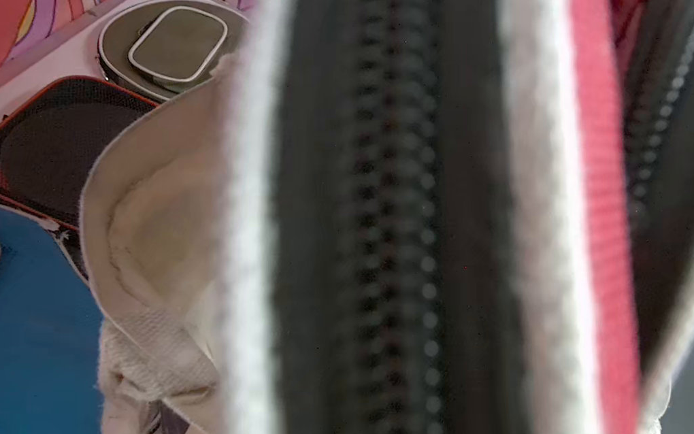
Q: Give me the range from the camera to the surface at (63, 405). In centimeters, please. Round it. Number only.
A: 40
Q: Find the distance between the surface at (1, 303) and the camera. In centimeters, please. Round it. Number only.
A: 43
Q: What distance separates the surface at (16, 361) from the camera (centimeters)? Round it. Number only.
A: 41
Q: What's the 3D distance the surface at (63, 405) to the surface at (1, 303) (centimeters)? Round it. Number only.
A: 10
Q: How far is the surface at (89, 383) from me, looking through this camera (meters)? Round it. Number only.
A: 0.41
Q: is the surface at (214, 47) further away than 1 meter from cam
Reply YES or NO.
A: NO
